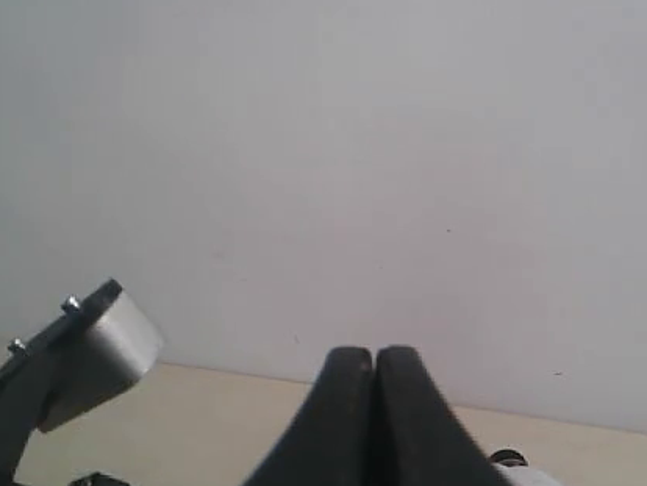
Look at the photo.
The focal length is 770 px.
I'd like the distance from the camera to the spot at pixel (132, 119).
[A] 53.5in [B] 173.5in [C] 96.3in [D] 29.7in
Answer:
[D]
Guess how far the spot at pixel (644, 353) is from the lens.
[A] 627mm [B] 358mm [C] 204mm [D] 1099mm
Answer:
[A]
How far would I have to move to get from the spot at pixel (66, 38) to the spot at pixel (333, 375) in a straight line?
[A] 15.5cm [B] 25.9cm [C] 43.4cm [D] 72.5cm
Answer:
[D]
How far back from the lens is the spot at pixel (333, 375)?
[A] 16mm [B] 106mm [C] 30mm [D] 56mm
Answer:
[B]
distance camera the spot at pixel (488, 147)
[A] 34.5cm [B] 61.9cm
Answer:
[B]
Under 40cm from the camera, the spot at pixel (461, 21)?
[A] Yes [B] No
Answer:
[B]
